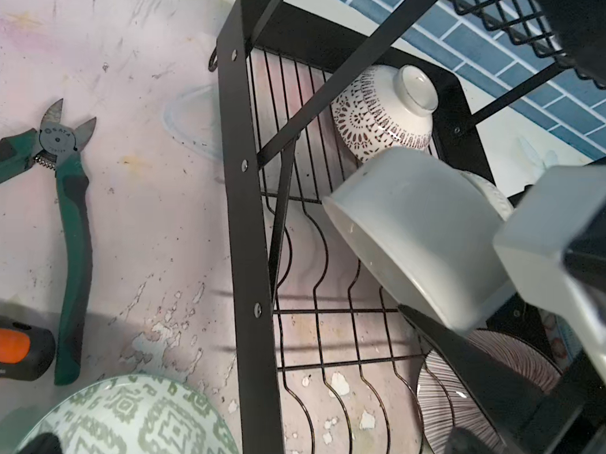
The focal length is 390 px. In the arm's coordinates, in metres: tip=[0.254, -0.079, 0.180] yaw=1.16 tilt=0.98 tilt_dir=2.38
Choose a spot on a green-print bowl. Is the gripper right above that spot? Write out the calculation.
Green-print bowl: at (153, 443)
Going straight down, the gripper lands at: (113, 430)
Error right in the image ≈ 0.022 m
Error up in the image ≈ -0.007 m
Image right, in the arm's axes = (cos(yaw), sin(yaw)) = (cos(1.16), sin(1.16)) = (0.399, 0.917)
Image up, in the arm's axes = (-sin(yaw), cos(yaw)) = (-0.917, 0.399)
Move = error right * image right + error up * image up = 0.022 * (0.399, 0.917) + (-0.007) * (-0.917, 0.399) = (0.015, 0.017) m
Goal = tip + move = (0.254, -0.079) + (0.015, 0.017) = (0.269, -0.062) m
Distance to move = sqrt(0.015^2 + 0.017^2) = 0.023 m
Lined up (within 0.02 m)? 0.023 >= 0.02, so no
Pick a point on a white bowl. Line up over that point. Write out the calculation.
White bowl: at (411, 229)
Going straight down, the gripper lands at: (113, 430)
Error right in the image ≈ 0.098 m
Error up in the image ≈ 0.081 m
Image right, in the arm's axes = (cos(yaw), sin(yaw)) = (cos(1.16), sin(1.16)) = (0.399, 0.917)
Image up, in the arm's axes = (-sin(yaw), cos(yaw)) = (-0.917, 0.399)
Move = error right * image right + error up * image up = 0.098 * (0.399, 0.917) + 0.081 * (-0.917, 0.399) = (-0.035, 0.122) m
Goal = tip + move = (0.254, -0.079) + (-0.035, 0.122) = (0.219, 0.043) m
Distance to move = sqrt((-0.035)^2 + 0.122^2) = 0.127 m
Lined up before the move (within 0.02 m)? 0.127 >= 0.02, so no
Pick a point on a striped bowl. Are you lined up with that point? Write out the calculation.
Striped bowl: at (444, 400)
Going straight down, the gripper lands at: (113, 430)
Error right in the image ≈ 0.263 m
Error up in the image ≈ 0.017 m
Image right, in the arm's axes = (cos(yaw), sin(yaw)) = (cos(1.16), sin(1.16)) = (0.399, 0.917)
Image up, in the arm's axes = (-sin(yaw), cos(yaw)) = (-0.917, 0.399)
Move = error right * image right + error up * image up = 0.263 * (0.399, 0.917) + 0.017 * (-0.917, 0.399) = (0.089, 0.248) m
Goal = tip + move = (0.254, -0.079) + (0.089, 0.248) = (0.343, 0.169) m
Distance to move = sqrt(0.089^2 + 0.248^2) = 0.263 m
Lined up (within 0.02 m)? 0.263 >= 0.02, so no
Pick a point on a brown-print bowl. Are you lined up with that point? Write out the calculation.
Brown-print bowl: at (381, 120)
Going straight down, the gripper lands at: (113, 430)
Error right in the image ≈ 0.198 m
Error up in the image ≈ 0.238 m
Image right, in the arm's axes = (cos(yaw), sin(yaw)) = (cos(1.16), sin(1.16)) = (0.399, 0.917)
Image up, in the arm's axes = (-sin(yaw), cos(yaw)) = (-0.917, 0.399)
Move = error right * image right + error up * image up = 0.198 * (0.399, 0.917) + 0.238 * (-0.917, 0.399) = (-0.139, 0.277) m
Goal = tip + move = (0.254, -0.079) + (-0.139, 0.277) = (0.115, 0.198) m
Distance to move = sqrt((-0.139)^2 + 0.277^2) = 0.310 m
Lined up (within 0.02 m)? 0.310 >= 0.02, so no
